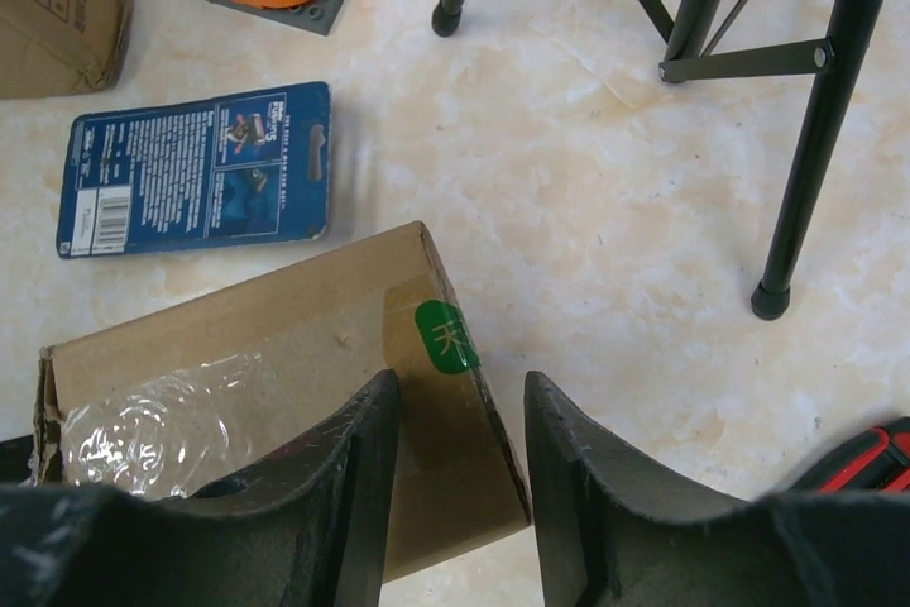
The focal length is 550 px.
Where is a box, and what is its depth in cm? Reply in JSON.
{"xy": [263, 350], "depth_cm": 15.5}
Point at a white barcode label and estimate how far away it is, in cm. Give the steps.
Pixel: (114, 196)
Endpoints: (108, 252), (115, 187)
Size in pixels = sqrt((115 - 108)**2 + (252 - 187)**2) = 65 px
Physical size ~ 4.5 cm
Distance from the camera = focal length * physical size / size in pixels = 550 * 4.5 / 65 = 38.1 cm
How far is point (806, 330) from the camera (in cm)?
30.8
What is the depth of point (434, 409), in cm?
14.9
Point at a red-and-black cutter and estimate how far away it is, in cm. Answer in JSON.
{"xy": [881, 462], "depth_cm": 27.7}
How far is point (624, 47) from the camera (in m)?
0.353
